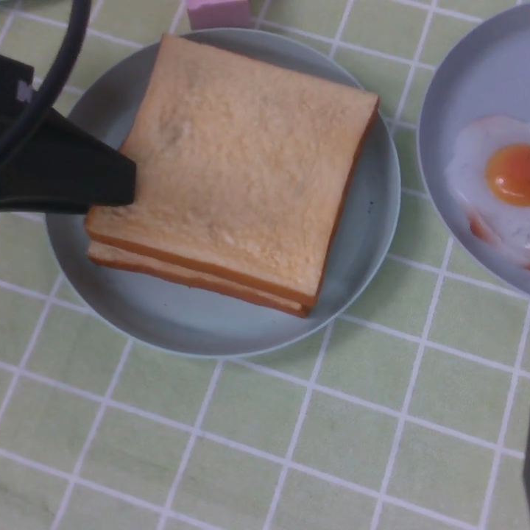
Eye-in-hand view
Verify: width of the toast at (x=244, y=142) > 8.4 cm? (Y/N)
Y.

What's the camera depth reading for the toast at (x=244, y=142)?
~33.1 cm.

